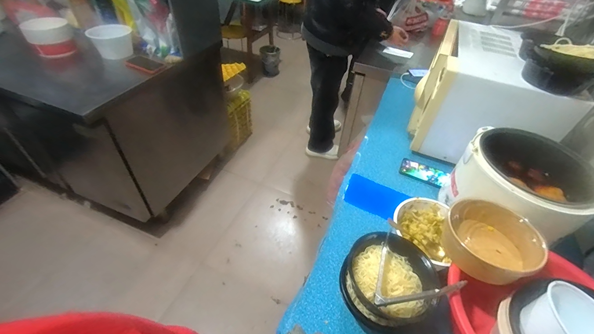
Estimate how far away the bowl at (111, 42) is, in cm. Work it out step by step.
Edges: (84, 34), (132, 34)
Actual size ≈ 20.2 cm
Apparent size = 132 - 84 = 48 px
Focal length ≈ 280 px
Depth = focal length × actual size / apparent size = 280 × 20.2 / 48 = 117.8 cm
